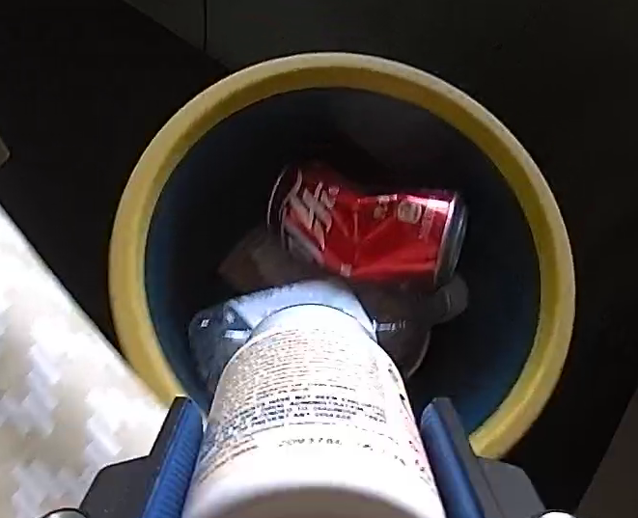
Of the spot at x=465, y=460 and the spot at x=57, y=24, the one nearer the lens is the spot at x=465, y=460.
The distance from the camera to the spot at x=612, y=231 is 67.6cm.
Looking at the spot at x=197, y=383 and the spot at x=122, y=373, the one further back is the spot at x=197, y=383.
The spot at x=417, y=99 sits 31.7cm from the camera.
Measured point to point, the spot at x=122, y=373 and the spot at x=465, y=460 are 15.8cm apart.
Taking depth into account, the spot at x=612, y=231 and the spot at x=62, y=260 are 78.5cm apart.
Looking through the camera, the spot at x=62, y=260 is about 86.2cm away.
